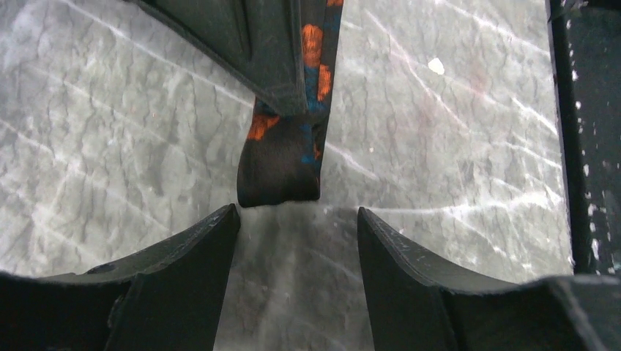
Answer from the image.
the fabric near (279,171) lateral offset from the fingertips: 0.9 centimetres to the left.
